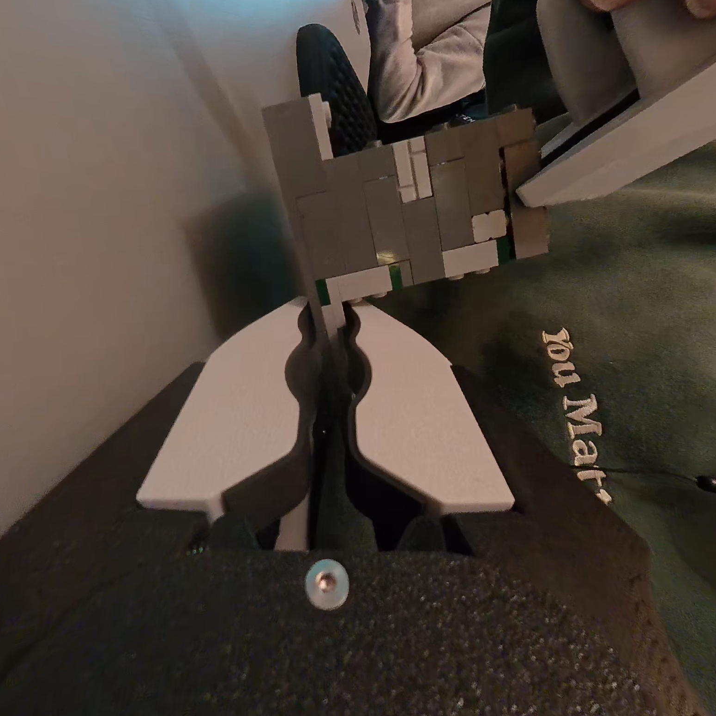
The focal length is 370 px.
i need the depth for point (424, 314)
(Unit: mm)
That's 248 mm.

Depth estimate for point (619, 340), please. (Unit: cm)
22.6 cm or so.

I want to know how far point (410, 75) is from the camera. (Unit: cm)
Maybe 70.8 cm.

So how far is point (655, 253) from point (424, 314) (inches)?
It's about 5.7 in.

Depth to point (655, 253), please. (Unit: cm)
Roughly 23.8 cm.

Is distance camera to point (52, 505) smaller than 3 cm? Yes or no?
No

